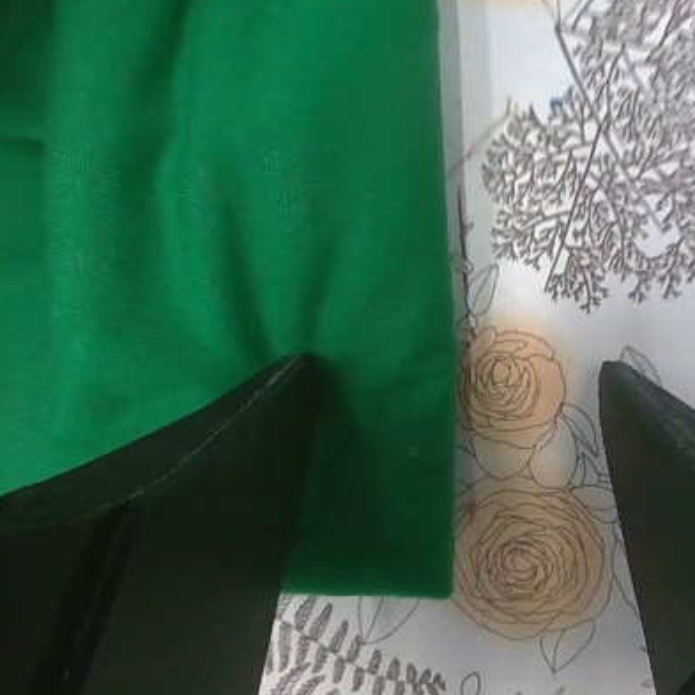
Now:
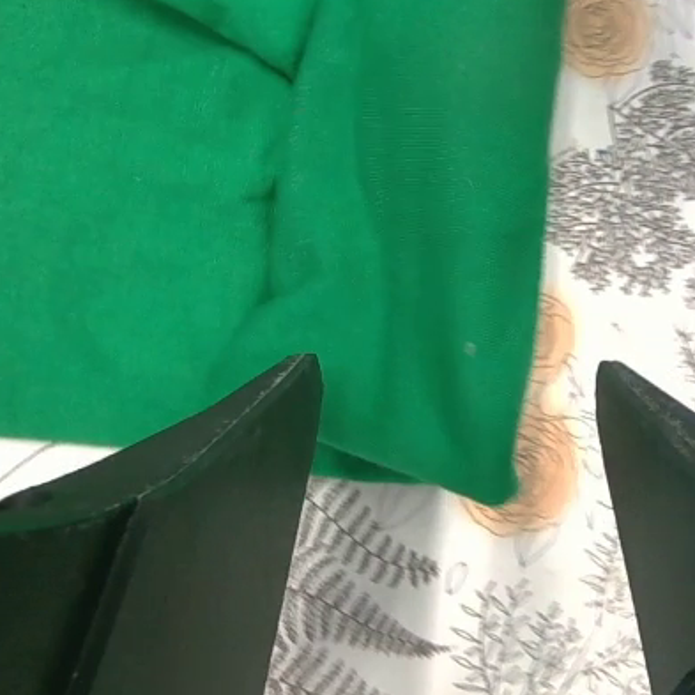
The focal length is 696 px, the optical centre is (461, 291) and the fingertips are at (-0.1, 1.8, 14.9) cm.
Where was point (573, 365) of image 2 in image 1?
[574, 416]
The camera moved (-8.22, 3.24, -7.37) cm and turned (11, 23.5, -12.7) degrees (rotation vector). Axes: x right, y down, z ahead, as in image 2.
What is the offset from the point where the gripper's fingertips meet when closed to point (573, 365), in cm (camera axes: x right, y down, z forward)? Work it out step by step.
Match in image 1: (574, 416)
Lens distortion: small
Without the rotation = (574, 416) rotated by (-11, -23.5, 12.7) degrees = (234, 558)
Disparity in x = 234 - 573 = -339 px
Pixels from centre = 234 - 461 = -227 px
Depth = (focal length * move right - pixels from centre * move ahead) / disparity = (696 * (-8.22) - (-227) * (-7.37)) / (-339) = (-5721.12 - 1672.99) / (-339) = -7394.11 / (-339) = 21.8 cm
Right of the camera = (x - centre x) * depth / focal length = (573 - 461) * 21.8 / 696 = 3.5 cm
Down from the camera = (y - centre y) * depth / focal length = (365 - 291) * 21.8 / 696 = 2.3 cm
From the fingertips = (right, down, depth) - fingertips = (3.5, 2.3, 21.8) - (-0.1, 1.8, 14.9) = (3.6, 0.5, 6.9) cm
Would the fingertips close on that exact spot? no
